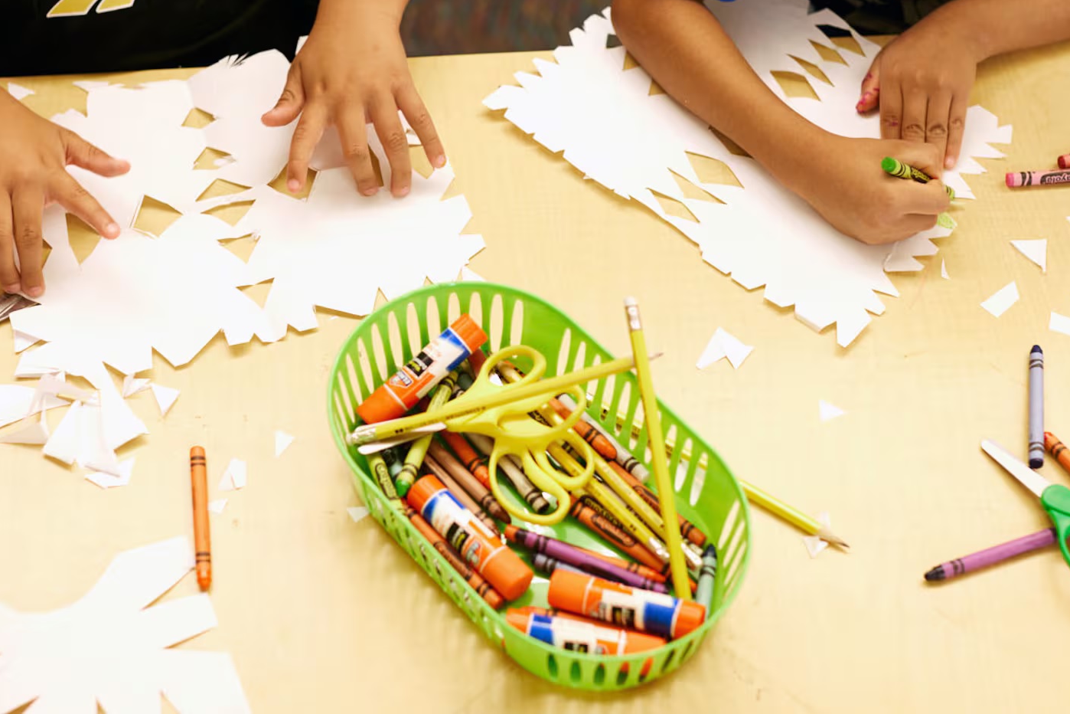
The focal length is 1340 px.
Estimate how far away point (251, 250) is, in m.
0.82
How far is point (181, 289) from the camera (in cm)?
80.0
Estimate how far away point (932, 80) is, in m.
0.89
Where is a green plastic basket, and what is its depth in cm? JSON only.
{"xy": [607, 404], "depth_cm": 75.1}
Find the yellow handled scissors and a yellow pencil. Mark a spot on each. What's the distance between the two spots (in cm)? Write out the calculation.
Yellow handled scissors: at (527, 436), depth ≈ 69.9 cm
Yellow pencil: at (484, 403), depth ≈ 68.8 cm
Gap across the image ≈ 2.9 cm
Depth gap = 69.9 − 68.8 = 1.1 cm
Straight-line distance = √(gap across the image² + depth gap²) = √(2.9² + 1.1²) = 3.1 cm
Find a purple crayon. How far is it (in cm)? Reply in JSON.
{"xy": [579, 558], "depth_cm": 68.5}
